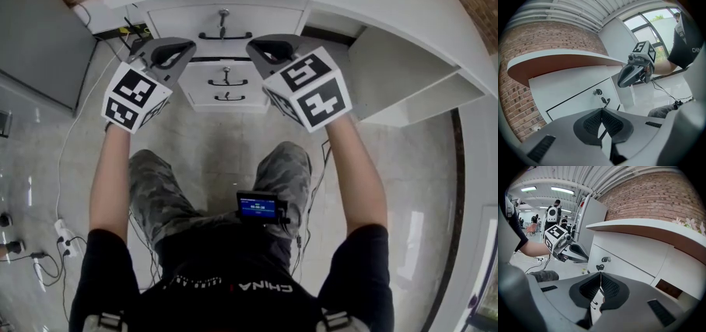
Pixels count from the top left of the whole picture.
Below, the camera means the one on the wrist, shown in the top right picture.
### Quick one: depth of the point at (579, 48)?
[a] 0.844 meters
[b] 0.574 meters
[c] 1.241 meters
a

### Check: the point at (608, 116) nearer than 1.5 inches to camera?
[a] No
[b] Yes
a

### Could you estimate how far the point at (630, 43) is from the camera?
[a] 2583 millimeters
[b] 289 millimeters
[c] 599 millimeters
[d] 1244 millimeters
d

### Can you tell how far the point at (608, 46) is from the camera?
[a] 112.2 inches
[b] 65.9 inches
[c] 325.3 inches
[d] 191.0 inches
b

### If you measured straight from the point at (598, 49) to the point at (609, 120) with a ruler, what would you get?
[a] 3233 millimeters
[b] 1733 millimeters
b

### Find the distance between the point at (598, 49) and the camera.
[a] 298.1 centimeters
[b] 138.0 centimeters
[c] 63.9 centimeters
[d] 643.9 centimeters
b

